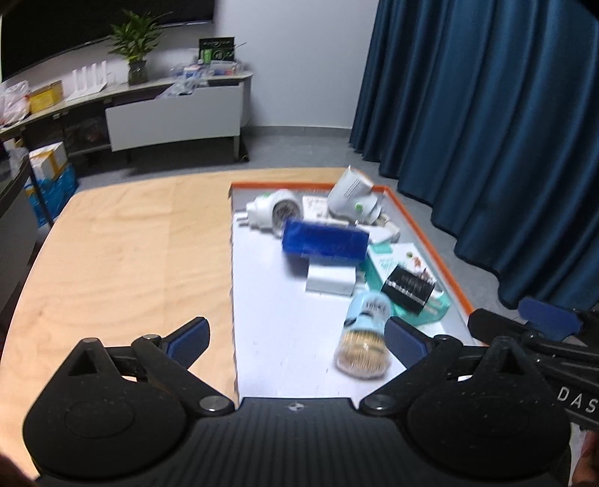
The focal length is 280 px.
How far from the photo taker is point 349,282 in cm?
27.9

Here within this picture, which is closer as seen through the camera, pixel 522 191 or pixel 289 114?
pixel 522 191

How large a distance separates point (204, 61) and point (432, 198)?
50.64 inches

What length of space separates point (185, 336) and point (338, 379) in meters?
0.156

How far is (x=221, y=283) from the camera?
0.914 ft

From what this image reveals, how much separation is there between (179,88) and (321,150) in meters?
0.859

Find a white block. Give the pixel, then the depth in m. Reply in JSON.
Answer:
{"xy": [331, 279], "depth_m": 0.280}

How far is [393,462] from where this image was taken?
40mm

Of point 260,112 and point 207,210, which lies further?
point 260,112

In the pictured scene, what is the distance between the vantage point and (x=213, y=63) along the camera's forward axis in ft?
3.499

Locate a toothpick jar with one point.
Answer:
(365,337)

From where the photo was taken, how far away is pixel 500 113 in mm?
697

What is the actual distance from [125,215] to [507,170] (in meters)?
1.044

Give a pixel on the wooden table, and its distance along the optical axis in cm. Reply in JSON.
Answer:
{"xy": [124, 244], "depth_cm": 30.2}

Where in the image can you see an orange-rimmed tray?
[420, 236]

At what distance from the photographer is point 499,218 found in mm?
813

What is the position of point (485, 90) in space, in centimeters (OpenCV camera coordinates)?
(67.8, -60.5, 71.2)

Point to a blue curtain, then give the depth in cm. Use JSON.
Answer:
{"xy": [487, 131], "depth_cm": 77.6}

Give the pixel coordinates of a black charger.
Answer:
(410, 287)

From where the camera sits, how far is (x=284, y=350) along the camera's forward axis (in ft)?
0.775

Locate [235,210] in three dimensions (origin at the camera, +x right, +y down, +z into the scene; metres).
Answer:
(-0.086, -0.063, 0.372)

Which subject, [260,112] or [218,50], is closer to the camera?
[218,50]

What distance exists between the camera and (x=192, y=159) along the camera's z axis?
1.267 m
